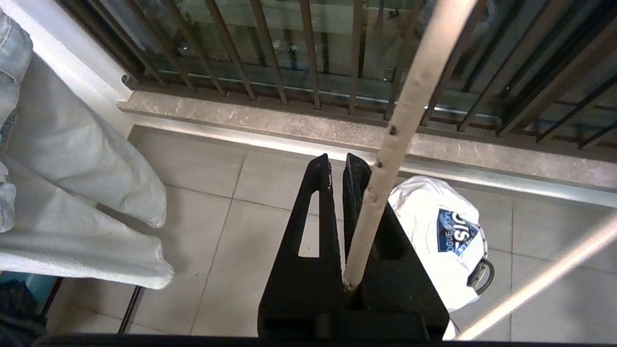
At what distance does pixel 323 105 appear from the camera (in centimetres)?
118.7

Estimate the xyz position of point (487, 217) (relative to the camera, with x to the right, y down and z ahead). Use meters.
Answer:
(0.748, 0.176, 1.302)

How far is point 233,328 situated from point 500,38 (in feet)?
4.490

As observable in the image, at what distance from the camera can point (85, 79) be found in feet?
3.821

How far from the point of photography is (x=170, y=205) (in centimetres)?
148.1

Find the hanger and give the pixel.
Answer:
(385,163)

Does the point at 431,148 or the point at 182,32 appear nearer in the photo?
the point at 182,32

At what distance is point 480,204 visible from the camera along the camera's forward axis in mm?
1314

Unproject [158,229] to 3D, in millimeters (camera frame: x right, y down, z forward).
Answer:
(-702, 249, 1452)

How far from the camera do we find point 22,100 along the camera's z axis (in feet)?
1.809

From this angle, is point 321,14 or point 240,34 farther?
point 240,34

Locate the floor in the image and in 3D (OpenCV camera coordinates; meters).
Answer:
[202,241], at (-0.482, 0.297, 1.419)

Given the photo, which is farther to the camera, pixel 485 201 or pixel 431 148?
pixel 485 201

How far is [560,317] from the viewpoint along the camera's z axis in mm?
1170

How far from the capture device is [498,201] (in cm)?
131.3

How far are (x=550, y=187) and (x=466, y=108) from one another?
20.89 inches

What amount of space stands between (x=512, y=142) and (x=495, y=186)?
24.5cm

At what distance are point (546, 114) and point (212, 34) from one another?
108.4 centimetres

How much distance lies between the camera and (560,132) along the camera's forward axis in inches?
40.01

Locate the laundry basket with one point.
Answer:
(483, 275)
